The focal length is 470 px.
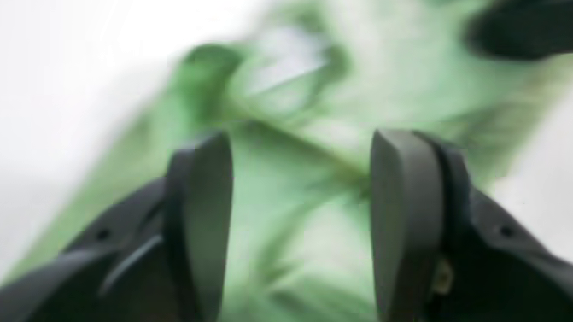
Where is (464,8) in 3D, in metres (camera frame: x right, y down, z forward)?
(0.099, -0.084, 0.256)

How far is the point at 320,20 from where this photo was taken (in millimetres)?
238

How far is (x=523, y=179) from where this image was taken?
0.857 feet

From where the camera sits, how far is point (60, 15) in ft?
0.700

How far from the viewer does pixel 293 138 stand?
0.737 ft

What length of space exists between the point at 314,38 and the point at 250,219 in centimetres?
9.6

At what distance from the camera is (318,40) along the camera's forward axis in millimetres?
236

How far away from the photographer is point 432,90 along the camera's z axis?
24.4cm

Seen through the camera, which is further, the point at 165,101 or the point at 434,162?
the point at 165,101

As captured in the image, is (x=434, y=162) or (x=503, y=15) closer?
(x=434, y=162)

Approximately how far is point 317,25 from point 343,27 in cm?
1.4

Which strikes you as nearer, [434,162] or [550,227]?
[434,162]

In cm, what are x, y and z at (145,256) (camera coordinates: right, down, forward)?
(-2.5, 1.7, 8.3)

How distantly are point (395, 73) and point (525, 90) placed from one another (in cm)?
7.8

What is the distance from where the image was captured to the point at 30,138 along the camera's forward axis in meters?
0.205

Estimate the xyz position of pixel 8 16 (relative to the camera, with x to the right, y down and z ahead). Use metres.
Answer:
(-0.119, -0.061, 0.210)

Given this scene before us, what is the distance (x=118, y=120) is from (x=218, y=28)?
6.4 centimetres

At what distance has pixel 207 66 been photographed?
22.4 centimetres

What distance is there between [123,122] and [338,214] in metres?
0.106

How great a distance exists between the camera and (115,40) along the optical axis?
0.711 ft

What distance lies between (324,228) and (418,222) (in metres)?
0.132
